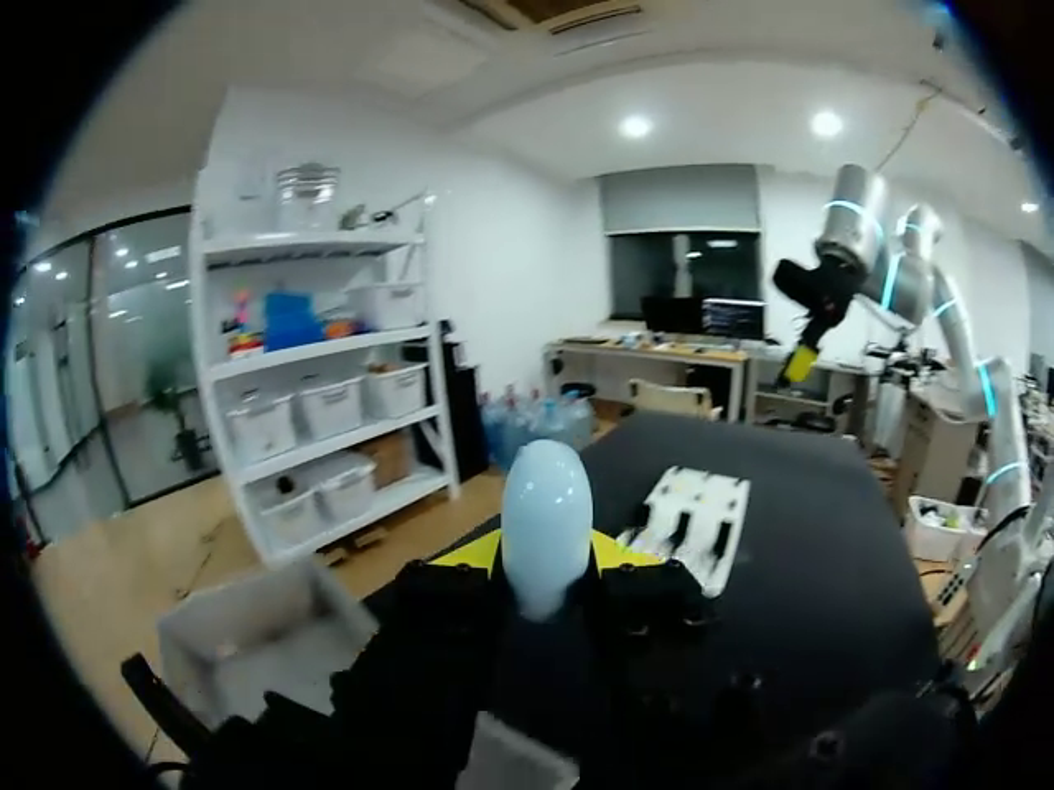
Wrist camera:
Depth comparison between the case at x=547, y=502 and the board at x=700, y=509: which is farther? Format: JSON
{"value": "board"}
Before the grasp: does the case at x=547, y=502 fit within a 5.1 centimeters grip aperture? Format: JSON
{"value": true}
